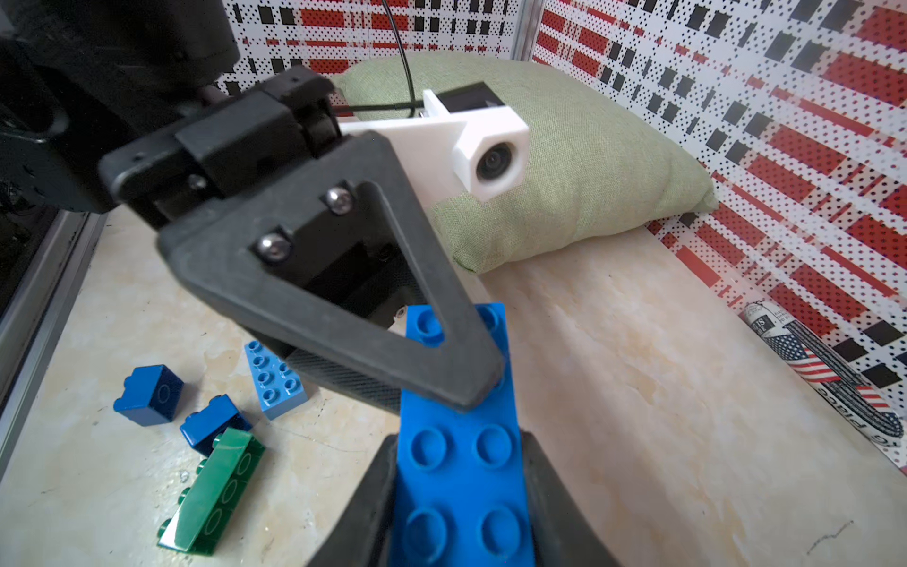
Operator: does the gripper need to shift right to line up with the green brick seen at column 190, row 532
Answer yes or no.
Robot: no
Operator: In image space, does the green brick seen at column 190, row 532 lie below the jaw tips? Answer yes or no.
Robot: yes
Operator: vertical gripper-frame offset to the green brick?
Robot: down: 0.124 metres
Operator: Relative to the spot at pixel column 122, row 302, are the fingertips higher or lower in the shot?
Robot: lower
